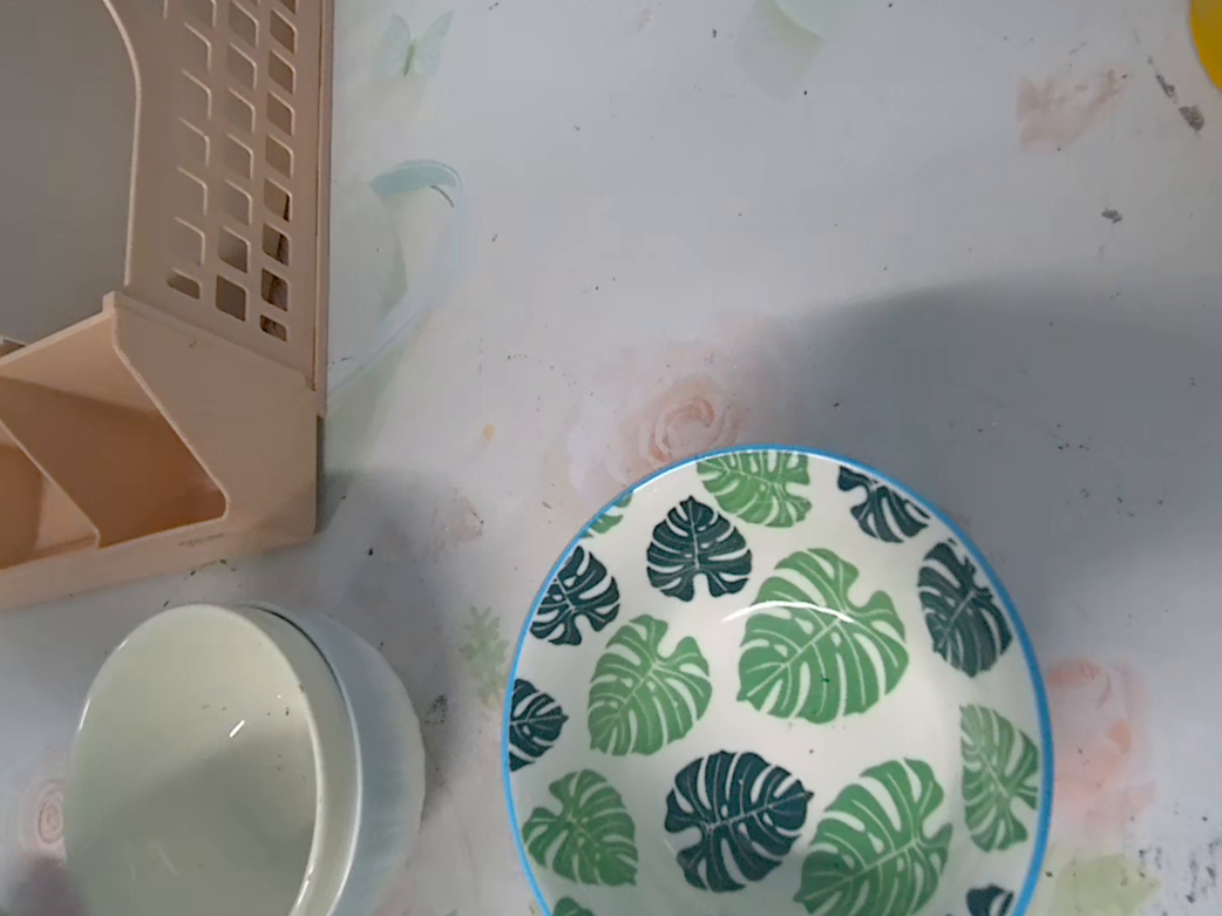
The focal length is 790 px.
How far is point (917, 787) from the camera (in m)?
0.199
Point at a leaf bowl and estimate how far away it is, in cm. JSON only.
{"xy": [781, 726], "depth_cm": 22.1}
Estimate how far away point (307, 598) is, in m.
0.354
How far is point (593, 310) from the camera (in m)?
0.312
